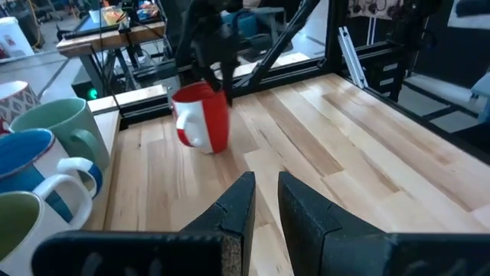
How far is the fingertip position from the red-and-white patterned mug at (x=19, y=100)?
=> 44.9 centimeters
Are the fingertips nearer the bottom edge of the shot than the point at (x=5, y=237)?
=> no
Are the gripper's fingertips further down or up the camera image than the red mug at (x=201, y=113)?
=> down
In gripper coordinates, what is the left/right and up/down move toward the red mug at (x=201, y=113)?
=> left by 8.1 centimeters and down by 3.7 centimeters
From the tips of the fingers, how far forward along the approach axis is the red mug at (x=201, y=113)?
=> 27.8 centimeters
